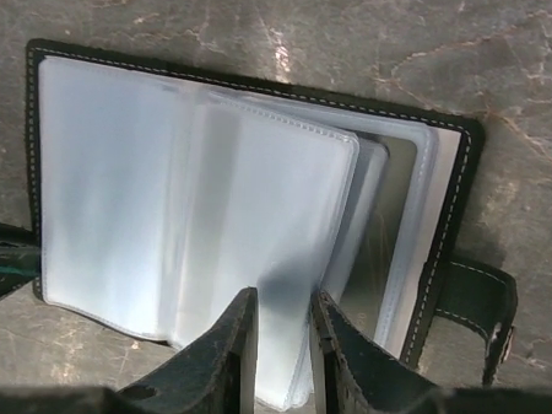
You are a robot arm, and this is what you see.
> From where this photo was taken, how far away is the surface at column 81, row 320?
a) 20.3 cm
b) 34.9 cm
c) 59.9 cm
a
> What distance separates the surface at column 46, row 305 from the camera?
a) 5.2 cm
b) 20.8 cm
c) 10.4 cm
b
> what depth is the surface at column 57, row 261 at
a) 32.9 cm
b) 18.8 cm
b
> What distance is the surface at column 126, row 96 from the camera at?
a) 3.5 cm
b) 7.6 cm
c) 35.2 cm
d) 16.4 cm
d
> I want to know how far the surface at column 57, row 261 is from the surface at column 126, row 96.
a) 1.1 cm
b) 2.0 cm
c) 3.8 cm
d) 7.2 cm
d
> Work out how far the surface at column 14, row 247 is from the camera's viewpoint.
a) 3.9 cm
b) 8.3 cm
c) 17.7 cm
c
> distance camera the surface at column 106, row 226
a) 17.7 cm
b) 25.2 cm
a
